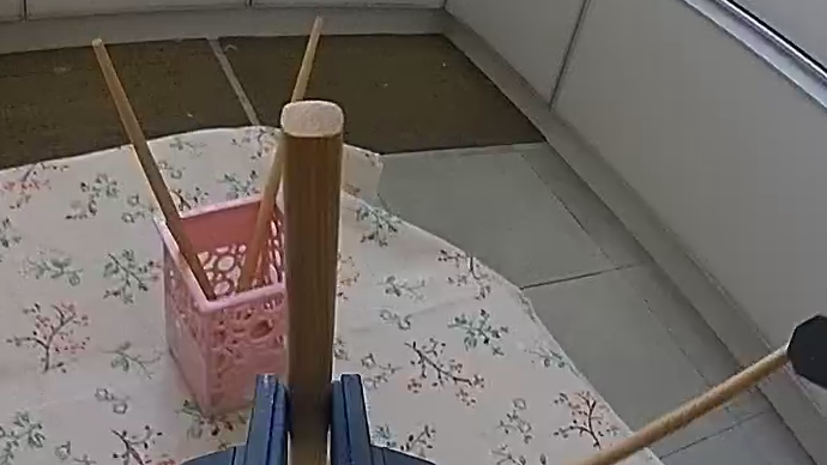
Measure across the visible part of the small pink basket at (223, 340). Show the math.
Physical span: about 12.2 cm
Opposite edges: (220, 204), (231, 410)
Span in the image = sqrt((231 - 220)^2 + (410 - 204)^2) = 206 px
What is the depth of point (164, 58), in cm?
128.1
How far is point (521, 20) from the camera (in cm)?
121.8
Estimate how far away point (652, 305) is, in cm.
96.5
